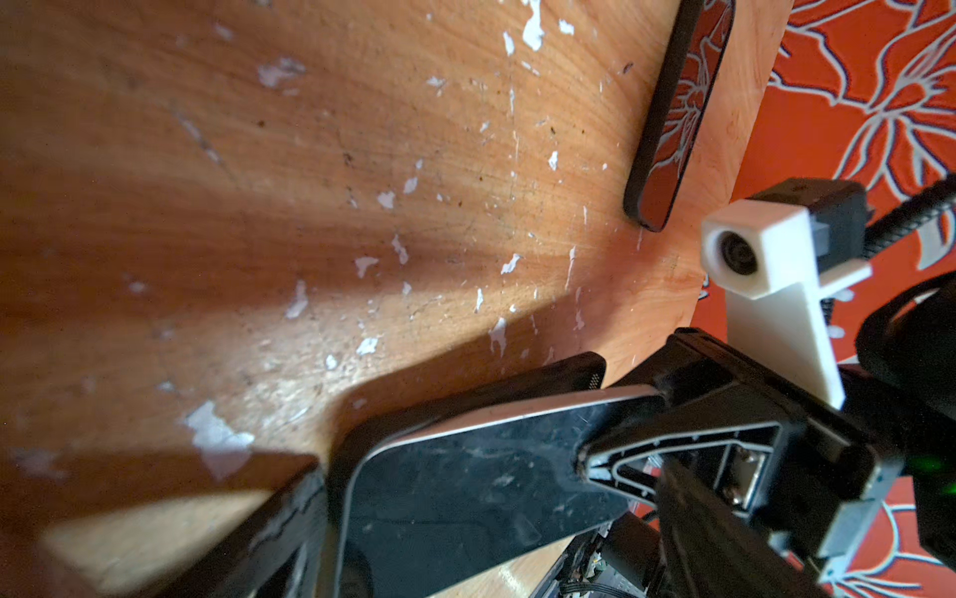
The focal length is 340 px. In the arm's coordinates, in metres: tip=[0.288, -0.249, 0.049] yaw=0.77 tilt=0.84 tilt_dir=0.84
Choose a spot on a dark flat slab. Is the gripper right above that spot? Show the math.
Dark flat slab: pixel (677, 113)
Going straight down, the gripper lands at: (437, 443)
Error right in the image ≈ 0.199 m
Error up in the image ≈ 0.093 m
Image right, in the arm's axes = (cos(yaw), sin(yaw)) = (cos(0.77), sin(0.77)) = (0.718, 0.696)
Image up, in the arm's axes = (-sin(yaw), cos(yaw)) = (-0.696, 0.718)
Move = error right * image right + error up * image up = 0.199 * (0.718, 0.696) + 0.093 * (-0.696, 0.718) = (0.078, 0.205) m
Goal = tip + move = (0.288, -0.249) + (0.078, 0.205) = (0.366, -0.044) m
Length of the move = sqrt(0.078^2 + 0.205^2) = 0.219 m
Lined up (within 0.02 m)? 0.219 >= 0.02, so no
